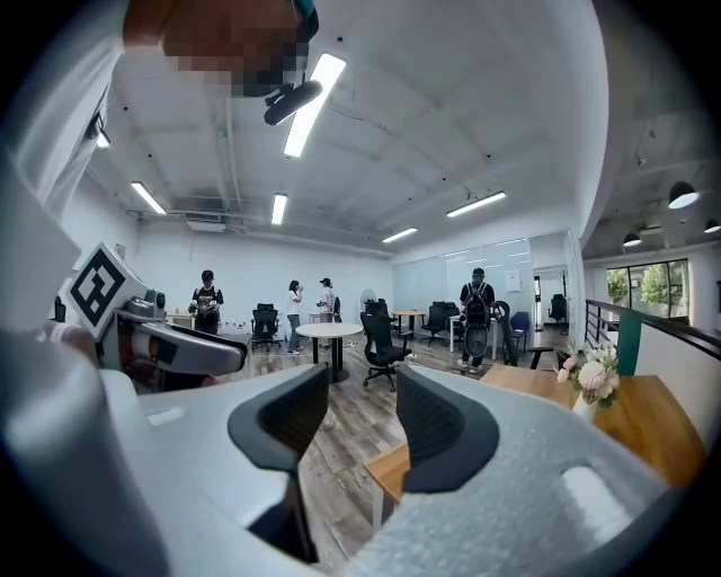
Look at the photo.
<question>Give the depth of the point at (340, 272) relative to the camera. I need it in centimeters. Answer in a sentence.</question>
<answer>The depth of the point at (340, 272) is 528.1 cm.</answer>
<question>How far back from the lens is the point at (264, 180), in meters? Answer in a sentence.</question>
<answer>The point at (264, 180) is at a depth of 3.007 m.</answer>
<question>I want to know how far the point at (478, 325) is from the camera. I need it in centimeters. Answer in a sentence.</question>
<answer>Relative to the camera, the point at (478, 325) sits at a depth of 217.4 cm.</answer>
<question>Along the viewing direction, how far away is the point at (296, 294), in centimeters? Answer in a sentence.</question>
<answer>From where the picture was taken, the point at (296, 294) is about 386.2 cm away.</answer>
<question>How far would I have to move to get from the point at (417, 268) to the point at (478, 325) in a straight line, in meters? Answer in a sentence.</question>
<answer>The 3D distance between the point at (417, 268) and the point at (478, 325) comes to 3.258 m.</answer>
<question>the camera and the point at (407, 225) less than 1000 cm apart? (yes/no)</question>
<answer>Yes</answer>
